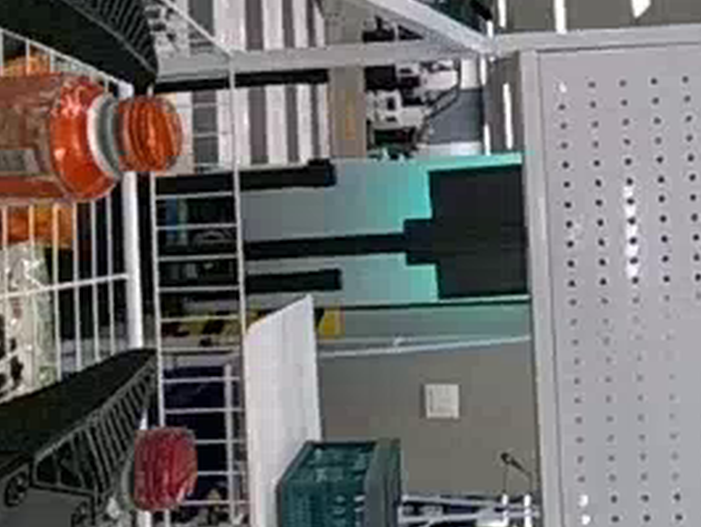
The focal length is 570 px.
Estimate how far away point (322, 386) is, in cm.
216.1
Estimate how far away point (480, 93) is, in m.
7.936
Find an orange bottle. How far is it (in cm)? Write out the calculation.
Location: (22, 138)
Edges: (39, 72), (45, 198)
Apparent span = sqrt((45 - 39)**2 + (198 - 72)**2) = 126 px
Real span ~ 6.1 cm
Distance = focal length * real span / apparent span = 570 * 6.1 / 126 = 27.6 cm
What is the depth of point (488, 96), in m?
7.910
